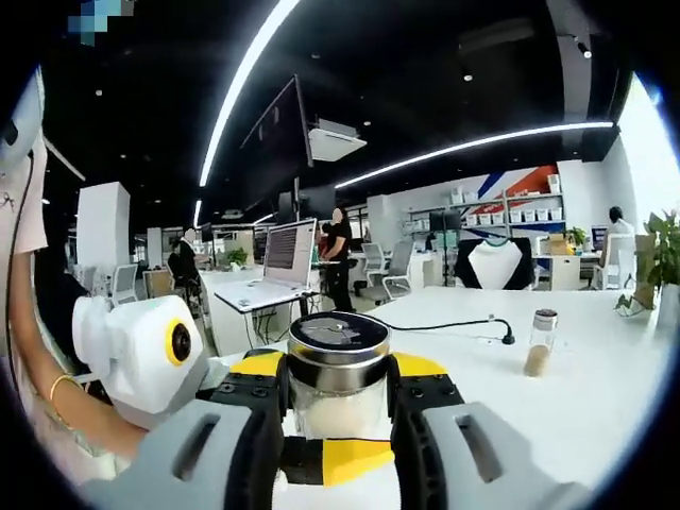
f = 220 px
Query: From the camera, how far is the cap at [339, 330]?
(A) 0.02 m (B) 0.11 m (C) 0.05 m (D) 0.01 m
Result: (B) 0.11 m
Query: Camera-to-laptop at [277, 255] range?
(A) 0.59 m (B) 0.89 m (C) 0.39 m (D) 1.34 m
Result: (B) 0.89 m
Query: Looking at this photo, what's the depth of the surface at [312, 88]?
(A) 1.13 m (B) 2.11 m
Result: (B) 2.11 m
